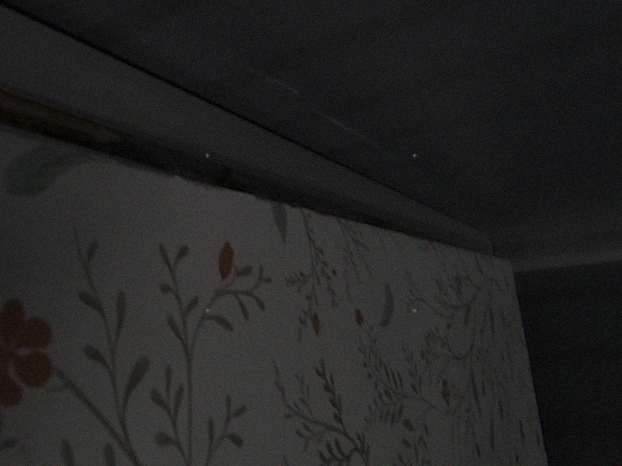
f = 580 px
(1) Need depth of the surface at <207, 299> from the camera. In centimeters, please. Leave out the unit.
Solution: 16.6
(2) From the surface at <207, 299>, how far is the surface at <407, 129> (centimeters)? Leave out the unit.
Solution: 16.4
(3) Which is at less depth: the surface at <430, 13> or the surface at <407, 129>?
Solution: surface at <430, 13>
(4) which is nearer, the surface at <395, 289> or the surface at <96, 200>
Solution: surface at <96, 200>
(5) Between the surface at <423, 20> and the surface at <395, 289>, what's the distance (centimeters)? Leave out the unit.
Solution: 15.6
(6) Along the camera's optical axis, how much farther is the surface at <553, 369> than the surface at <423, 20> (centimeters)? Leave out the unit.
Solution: 49.5
